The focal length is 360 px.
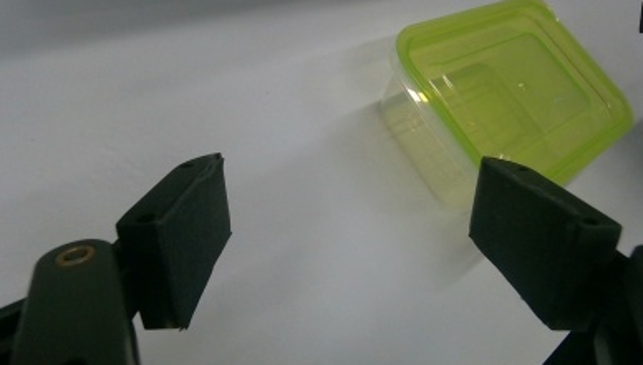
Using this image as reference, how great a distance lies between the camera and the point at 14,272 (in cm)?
13.4

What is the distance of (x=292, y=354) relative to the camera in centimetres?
15.3

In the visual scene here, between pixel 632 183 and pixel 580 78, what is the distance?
4.69 inches

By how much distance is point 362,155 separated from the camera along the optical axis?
8.21 inches

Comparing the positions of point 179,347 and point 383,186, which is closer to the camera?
point 179,347

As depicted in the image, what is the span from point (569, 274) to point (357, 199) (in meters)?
0.125

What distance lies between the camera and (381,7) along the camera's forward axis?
0.892 feet

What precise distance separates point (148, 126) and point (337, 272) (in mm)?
115

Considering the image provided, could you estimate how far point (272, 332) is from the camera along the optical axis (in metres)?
0.154

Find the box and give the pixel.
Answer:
(512,80)

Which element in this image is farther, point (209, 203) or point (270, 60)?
point (270, 60)

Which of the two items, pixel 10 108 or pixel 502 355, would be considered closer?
pixel 10 108

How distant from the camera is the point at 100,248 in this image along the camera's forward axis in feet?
0.236

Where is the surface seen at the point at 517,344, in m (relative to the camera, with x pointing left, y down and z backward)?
(-0.106, 0.087, -0.190)

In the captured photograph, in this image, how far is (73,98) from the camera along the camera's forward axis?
169mm

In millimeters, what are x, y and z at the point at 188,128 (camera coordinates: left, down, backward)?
(67, -27, -181)

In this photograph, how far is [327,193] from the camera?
19.1 cm

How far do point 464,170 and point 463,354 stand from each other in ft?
0.303
